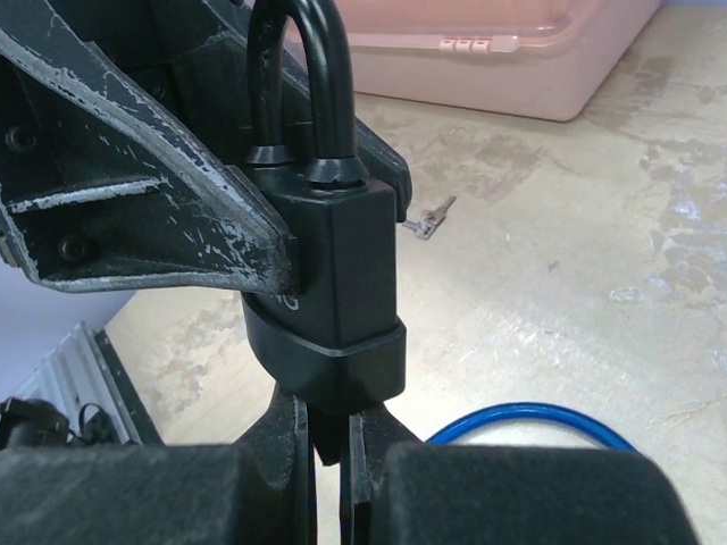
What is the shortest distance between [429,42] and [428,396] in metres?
0.347

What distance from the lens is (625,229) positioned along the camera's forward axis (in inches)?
16.43

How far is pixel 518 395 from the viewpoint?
1.245 feet

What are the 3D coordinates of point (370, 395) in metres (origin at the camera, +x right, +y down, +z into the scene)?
(0.002, 0.027, 0.109)

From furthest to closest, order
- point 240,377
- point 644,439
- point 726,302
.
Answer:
point 240,377, point 726,302, point 644,439

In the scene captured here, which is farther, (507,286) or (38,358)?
(38,358)

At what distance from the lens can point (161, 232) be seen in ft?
0.374

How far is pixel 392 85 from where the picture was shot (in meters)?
0.643

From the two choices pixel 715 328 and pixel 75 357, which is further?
pixel 75 357

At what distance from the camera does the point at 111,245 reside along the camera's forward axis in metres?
0.129

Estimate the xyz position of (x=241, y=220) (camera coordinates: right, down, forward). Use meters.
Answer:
(-0.024, -0.010, 0.097)

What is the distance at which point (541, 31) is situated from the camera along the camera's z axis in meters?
0.424

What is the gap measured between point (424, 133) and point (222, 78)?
0.496m

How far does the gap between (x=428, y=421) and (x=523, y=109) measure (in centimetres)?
33.8

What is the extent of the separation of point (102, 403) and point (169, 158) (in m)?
0.602

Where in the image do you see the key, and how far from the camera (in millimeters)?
(429, 220), 522 millimeters

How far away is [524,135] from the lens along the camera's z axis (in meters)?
0.529

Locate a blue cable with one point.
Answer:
(519, 411)

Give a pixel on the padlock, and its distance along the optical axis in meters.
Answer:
(336, 284), 0.096 meters

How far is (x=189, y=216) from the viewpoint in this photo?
0.347 feet
